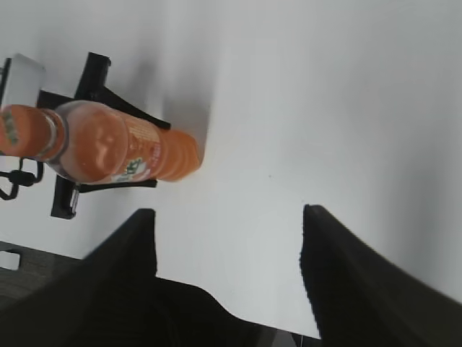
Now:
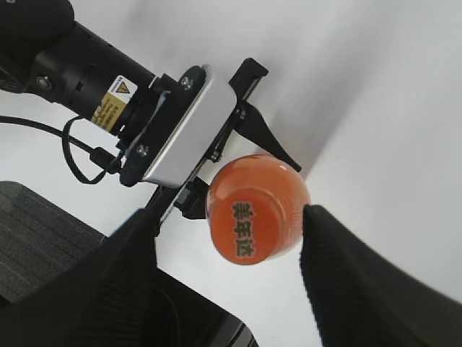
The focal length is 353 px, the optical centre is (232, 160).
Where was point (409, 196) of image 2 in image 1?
[288, 121]
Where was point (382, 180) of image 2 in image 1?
[263, 118]
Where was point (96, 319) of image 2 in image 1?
on the gripper
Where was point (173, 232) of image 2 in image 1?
hidden
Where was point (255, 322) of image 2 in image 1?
[210, 283]
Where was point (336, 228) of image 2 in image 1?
on the gripper
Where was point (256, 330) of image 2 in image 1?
[214, 289]
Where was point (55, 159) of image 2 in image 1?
[12, 209]
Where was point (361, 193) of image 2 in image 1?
[251, 135]
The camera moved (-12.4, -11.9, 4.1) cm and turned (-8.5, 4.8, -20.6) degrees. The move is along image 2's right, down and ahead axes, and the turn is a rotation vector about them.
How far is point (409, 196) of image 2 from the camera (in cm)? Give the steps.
Same point in image 1: (288, 121)
Lens distortion: small
Without the rotation = (288, 121) rotated by (8.5, -4.8, 20.6) degrees = (279, 86)
Shift in x = 279 - 409 = -130 px
Pixels from centre = 279 - 232 = 47 px
Depth = (focal length · move right - pixels from centre · move ahead) / shift = (353 · (-12.4) - 47 · 4.1) / (-130) = (-4377.2 - 192.7) / (-130) = -4569.9 / (-130) = 35.2 cm
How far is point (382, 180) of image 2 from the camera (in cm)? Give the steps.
Same point in image 1: (263, 118)
Lens distortion: small
Without the rotation = (263, 118) rotated by (8.5, -4.8, 20.6) degrees = (257, 74)
Shift in x = 257 - 382 = -125 px
Pixels from centre = 257 - 232 = 25 px
Depth = (focal length · move right - pixels from centre · move ahead) / shift = (353 · (-12.4) - 25 · 4.1) / (-125) = (-4377.2 - 102.5) / (-125) = -4479.7 / (-125) = 35.8 cm
